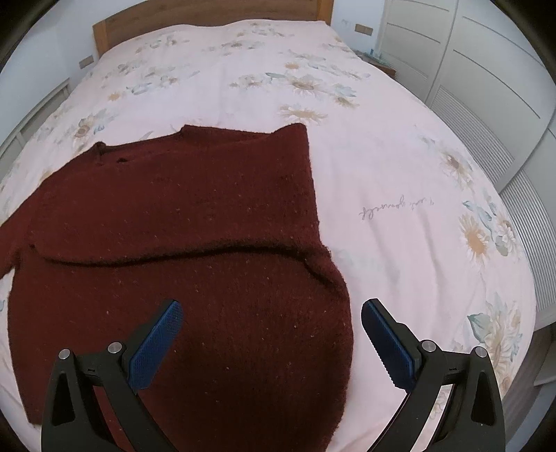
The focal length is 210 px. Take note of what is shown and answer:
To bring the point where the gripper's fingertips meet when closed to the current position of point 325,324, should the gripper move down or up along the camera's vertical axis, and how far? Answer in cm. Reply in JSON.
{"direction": "down", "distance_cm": 3.3}

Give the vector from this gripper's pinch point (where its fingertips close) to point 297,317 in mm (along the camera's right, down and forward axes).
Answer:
(17, 28, 33)

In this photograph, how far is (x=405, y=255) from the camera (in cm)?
20.4

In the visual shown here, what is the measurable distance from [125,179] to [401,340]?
321 mm

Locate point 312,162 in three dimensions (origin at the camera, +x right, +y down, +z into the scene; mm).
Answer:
(49, -97, 261)

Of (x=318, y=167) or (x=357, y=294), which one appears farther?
(x=318, y=167)

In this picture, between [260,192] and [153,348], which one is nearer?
[153,348]

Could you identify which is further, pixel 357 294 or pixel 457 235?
pixel 457 235

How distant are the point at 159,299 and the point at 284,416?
14.3cm

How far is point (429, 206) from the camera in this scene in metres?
0.241

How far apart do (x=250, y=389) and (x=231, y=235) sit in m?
0.133

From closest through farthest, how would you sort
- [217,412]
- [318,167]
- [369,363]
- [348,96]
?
[217,412] < [369,363] < [318,167] < [348,96]

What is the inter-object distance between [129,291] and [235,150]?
7.92 inches

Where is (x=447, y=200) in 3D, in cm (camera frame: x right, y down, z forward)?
(27.3, -5.9, 25.3)

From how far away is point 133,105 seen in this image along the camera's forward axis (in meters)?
0.359

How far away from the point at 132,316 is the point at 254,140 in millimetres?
245

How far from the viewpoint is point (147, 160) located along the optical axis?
0.798ft

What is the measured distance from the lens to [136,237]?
0.190m

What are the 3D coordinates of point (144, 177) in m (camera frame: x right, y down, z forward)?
(-0.167, -0.077, 0.230)

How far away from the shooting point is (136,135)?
0.935 feet

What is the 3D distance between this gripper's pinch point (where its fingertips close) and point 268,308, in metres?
0.042

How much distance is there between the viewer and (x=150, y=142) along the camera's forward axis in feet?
0.873

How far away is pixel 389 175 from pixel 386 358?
25.9 cm

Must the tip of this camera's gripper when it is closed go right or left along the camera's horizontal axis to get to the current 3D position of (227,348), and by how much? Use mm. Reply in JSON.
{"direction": "left", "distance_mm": 38}

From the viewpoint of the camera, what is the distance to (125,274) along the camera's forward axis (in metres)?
0.172

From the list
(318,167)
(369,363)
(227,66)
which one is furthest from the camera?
(227,66)

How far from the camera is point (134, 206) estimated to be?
0.209m
